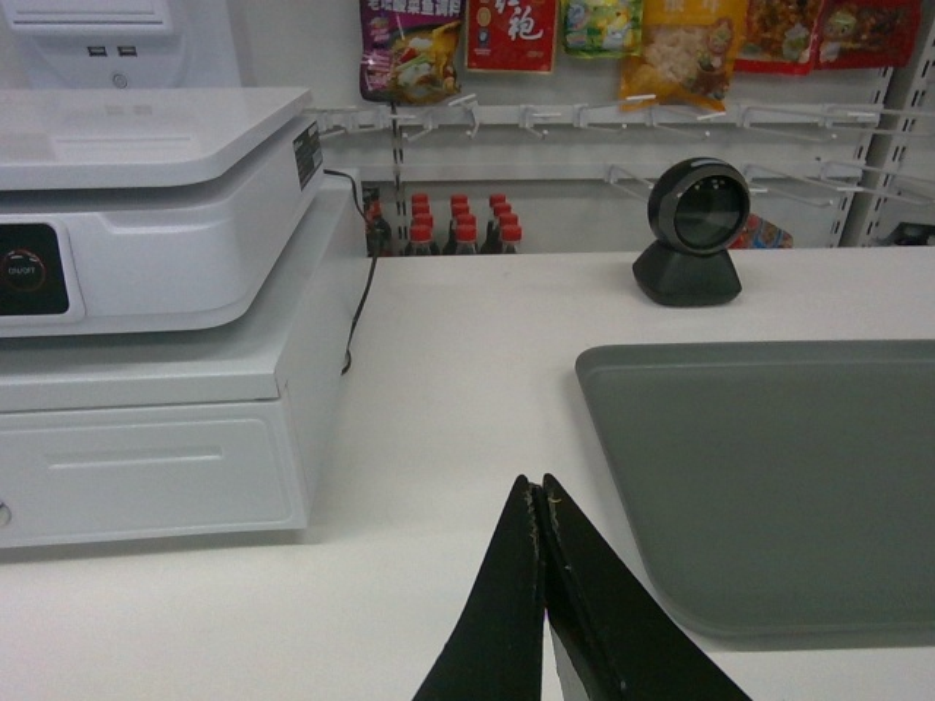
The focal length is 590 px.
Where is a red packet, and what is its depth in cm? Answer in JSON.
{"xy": [512, 32], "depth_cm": 97.0}
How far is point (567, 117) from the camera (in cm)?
105.9
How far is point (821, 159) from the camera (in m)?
1.13
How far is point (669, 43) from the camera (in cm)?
97.6
